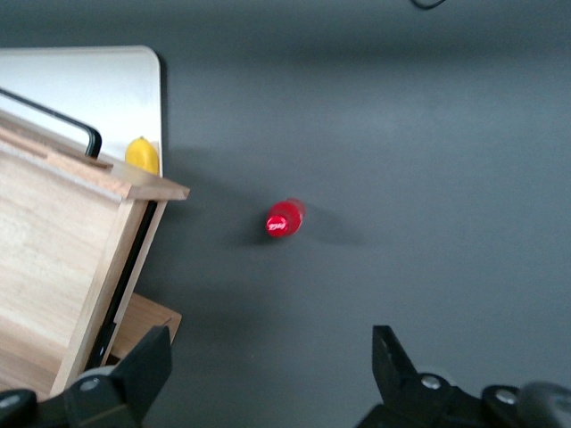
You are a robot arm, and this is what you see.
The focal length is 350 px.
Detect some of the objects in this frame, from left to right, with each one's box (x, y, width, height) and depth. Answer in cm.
white tray: [0, 46, 162, 129], 62.3 cm
wooden drawer cabinet: [0, 113, 189, 286], 42.7 cm
yellow lemon: [125, 136, 35, 39], 58.7 cm
red bottle: [266, 198, 40, 39], 44.4 cm

